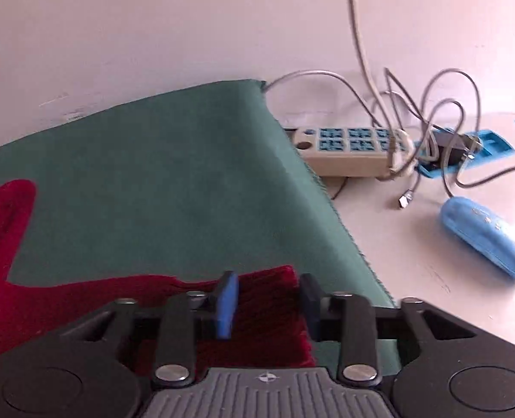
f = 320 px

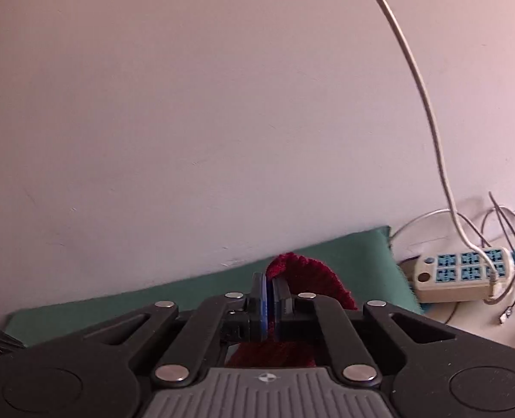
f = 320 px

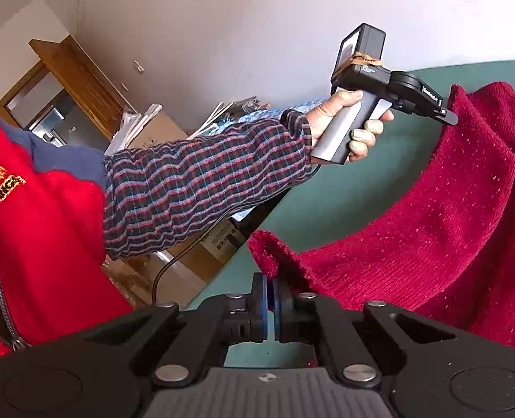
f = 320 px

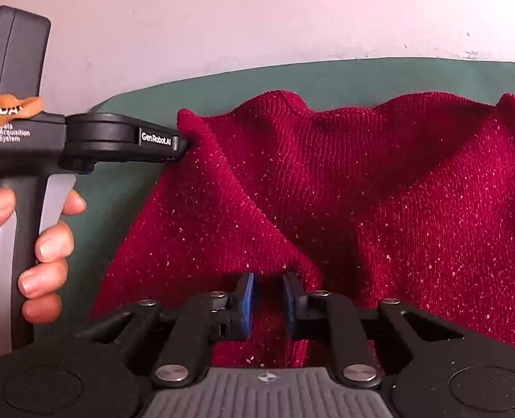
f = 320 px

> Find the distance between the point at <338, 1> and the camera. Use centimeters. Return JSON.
{"answer_cm": 31.5}
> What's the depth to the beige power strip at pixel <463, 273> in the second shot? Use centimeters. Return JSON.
{"answer_cm": 39.6}
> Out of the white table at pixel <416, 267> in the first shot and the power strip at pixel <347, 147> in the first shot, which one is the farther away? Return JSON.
{"answer": "power strip"}
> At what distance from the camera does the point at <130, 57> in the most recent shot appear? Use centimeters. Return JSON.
{"answer_cm": 42.9}
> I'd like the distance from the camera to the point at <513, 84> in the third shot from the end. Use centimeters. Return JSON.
{"answer_cm": 33.7}
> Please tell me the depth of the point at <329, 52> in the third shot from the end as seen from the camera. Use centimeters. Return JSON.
{"answer_cm": 35.3}
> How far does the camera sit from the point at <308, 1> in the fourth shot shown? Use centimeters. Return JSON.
{"answer_cm": 32.6}
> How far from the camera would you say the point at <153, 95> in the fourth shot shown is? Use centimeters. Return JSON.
{"answer_cm": 41.9}
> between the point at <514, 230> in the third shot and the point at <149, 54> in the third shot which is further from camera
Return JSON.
{"answer": "point at <149, 54> in the third shot"}
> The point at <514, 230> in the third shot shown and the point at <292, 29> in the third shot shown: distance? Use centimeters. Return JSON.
{"answer_cm": 77.9}
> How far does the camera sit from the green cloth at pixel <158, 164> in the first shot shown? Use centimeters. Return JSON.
{"answer_cm": 26.1}
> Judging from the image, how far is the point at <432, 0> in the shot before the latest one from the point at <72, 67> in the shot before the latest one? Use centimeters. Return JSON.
{"answer_cm": 223.6}
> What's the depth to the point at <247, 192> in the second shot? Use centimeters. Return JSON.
{"answer_cm": 44.9}
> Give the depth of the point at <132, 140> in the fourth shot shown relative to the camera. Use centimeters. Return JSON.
{"answer_cm": 16.0}
